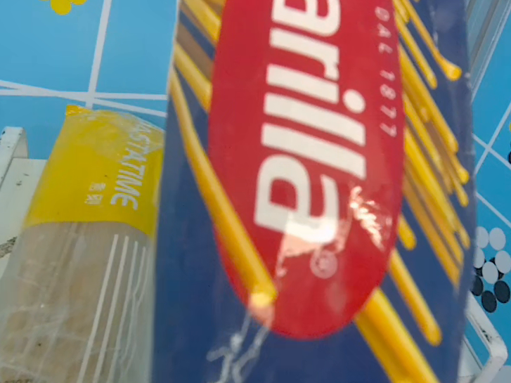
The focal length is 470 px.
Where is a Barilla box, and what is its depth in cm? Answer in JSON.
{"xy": [315, 187], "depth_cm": 6.8}
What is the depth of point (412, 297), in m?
0.067
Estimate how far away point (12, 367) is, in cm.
18.0
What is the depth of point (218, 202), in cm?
6.8
